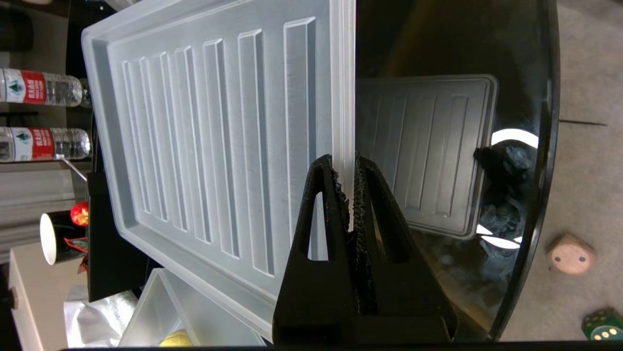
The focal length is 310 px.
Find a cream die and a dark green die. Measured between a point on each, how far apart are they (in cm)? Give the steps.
Cream die: at (570, 254), depth: about 47.5 cm
Dark green die: at (603, 325), depth: about 47.2 cm
Gap in the image plane: about 11.7 cm
Depth gap = 47.5 - 47.2 = 0.3 cm
Distance = sqrt(gap in the image plane^2 + depth gap^2) = sqrt(11.7^2 + 0.3^2) = 11.7 cm
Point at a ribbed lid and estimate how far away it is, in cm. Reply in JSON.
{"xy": [205, 141], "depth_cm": 22.1}
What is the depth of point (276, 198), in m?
0.19
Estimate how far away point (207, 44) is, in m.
0.20
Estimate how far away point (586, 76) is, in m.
0.46
